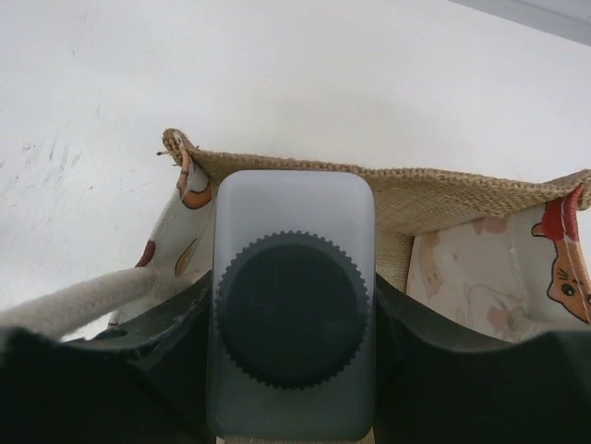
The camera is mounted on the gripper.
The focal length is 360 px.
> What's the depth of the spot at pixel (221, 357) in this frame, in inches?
3.7 inches.
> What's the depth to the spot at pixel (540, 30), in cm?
28.7 centimeters.
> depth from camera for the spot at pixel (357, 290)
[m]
0.089 meters.
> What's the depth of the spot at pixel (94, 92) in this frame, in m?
0.274 meters.
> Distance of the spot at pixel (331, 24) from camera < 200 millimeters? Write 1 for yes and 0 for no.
0
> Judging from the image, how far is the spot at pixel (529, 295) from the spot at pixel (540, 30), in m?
0.267 meters.
